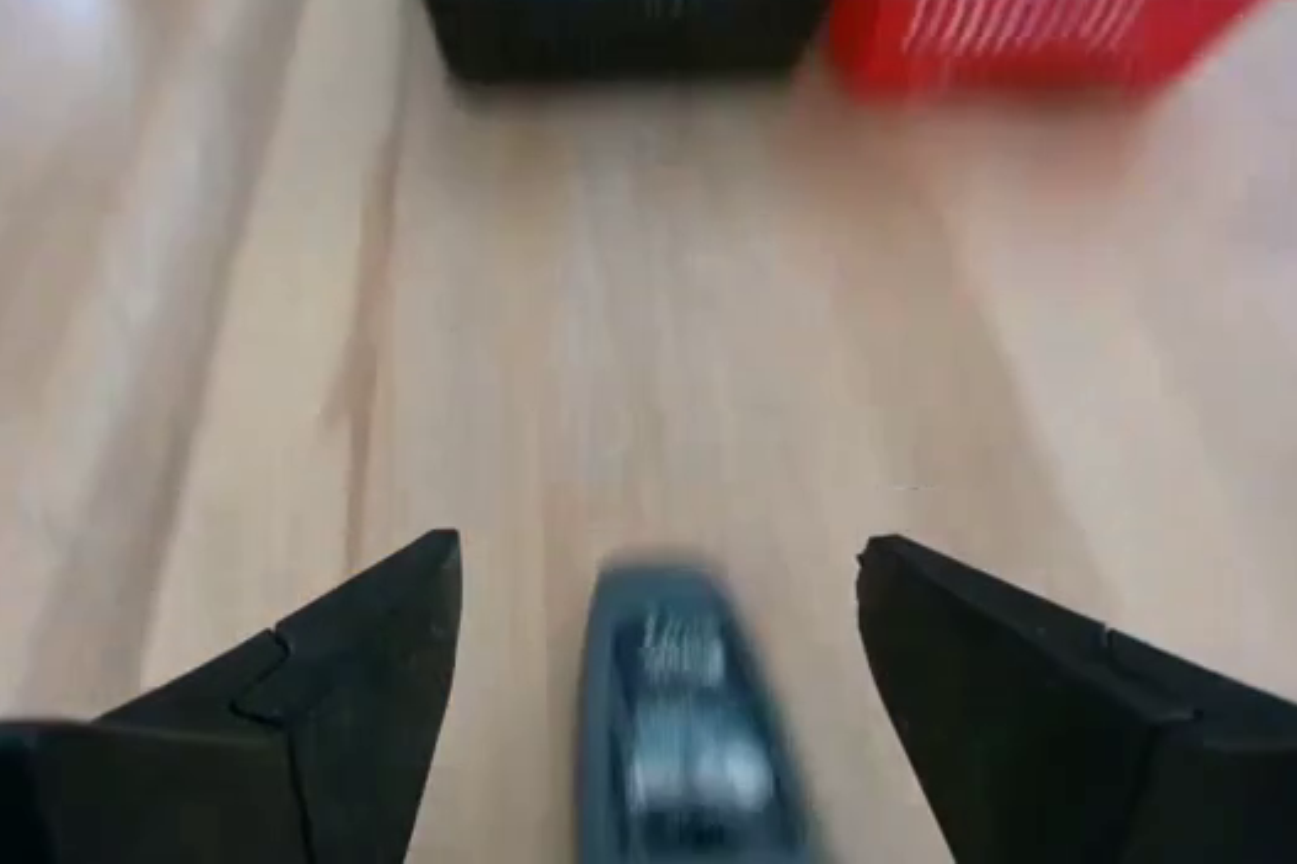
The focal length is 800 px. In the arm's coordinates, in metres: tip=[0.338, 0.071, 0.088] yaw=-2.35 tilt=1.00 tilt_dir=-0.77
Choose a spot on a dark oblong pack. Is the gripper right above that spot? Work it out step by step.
Dark oblong pack: at (682, 712)
Where the gripper would land: (636, 693)
Error right in the image ≈ 0.008 m
Error up in the image ≈ -0.003 m
Image right, in the arm's axes = (cos(yaw), sin(yaw)) = (cos(-2.35), sin(-2.35)) = (-0.703, -0.711)
Image up, in the arm's axes = (-sin(yaw), cos(yaw)) = (0.711, -0.703)
Move = error right * image right + error up * image up = 0.008 * (-0.703, -0.711) + (-0.003) * (0.711, -0.703) = (-0.008, -0.004) m
Target = tip + move = (0.338, 0.071) + (-0.008, -0.004) = (0.330, 0.067) m
Distance to move = sqrt((-0.008)^2 + (-0.004)^2) = 0.009 m
Lined up (within 0.02 m)? 0.009 < 0.02, so yes
